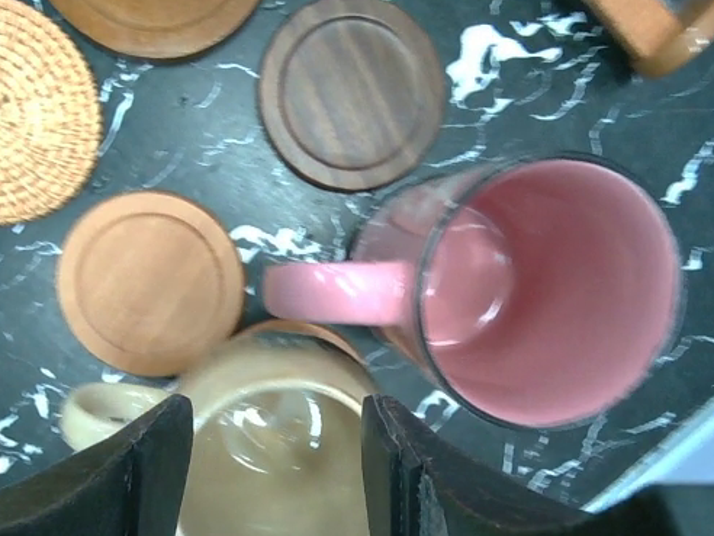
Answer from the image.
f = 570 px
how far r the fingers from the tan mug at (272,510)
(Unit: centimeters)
About 12.9cm.
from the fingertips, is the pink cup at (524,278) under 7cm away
no
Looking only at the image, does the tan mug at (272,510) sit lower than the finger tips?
Yes.
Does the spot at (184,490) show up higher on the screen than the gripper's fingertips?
No.
